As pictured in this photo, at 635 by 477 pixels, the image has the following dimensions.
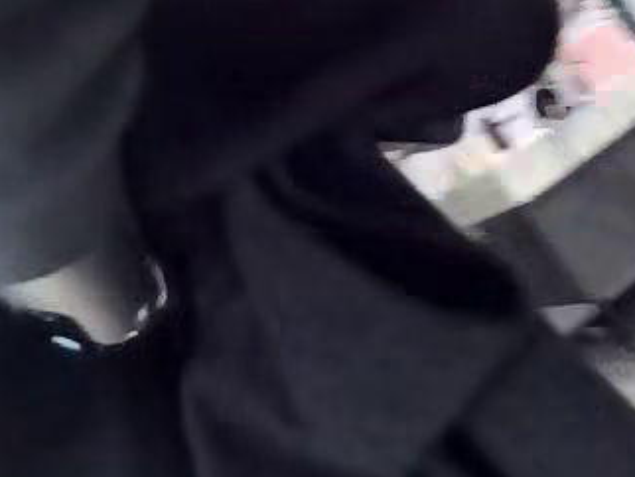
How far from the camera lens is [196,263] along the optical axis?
0.300 feet

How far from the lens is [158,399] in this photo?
96 mm

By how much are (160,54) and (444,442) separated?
65 mm

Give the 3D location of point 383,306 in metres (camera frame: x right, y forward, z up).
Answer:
(0.009, 0.084, -0.009)

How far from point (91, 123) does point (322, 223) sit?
3.4 centimetres

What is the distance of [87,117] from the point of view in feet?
0.227

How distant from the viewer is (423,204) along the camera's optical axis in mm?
90

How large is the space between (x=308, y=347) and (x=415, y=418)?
1.6cm

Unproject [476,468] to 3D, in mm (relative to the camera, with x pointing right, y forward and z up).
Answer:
(22, 89, -32)

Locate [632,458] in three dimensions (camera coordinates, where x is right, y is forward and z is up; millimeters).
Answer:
(42, 89, -29)

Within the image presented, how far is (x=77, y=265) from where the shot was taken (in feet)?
0.277

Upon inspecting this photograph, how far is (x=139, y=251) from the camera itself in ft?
0.296

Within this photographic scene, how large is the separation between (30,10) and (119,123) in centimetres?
1.9

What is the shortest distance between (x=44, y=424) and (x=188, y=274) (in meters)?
0.034

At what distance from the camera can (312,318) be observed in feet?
0.280

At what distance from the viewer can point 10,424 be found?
0.095 m

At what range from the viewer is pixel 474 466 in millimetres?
90
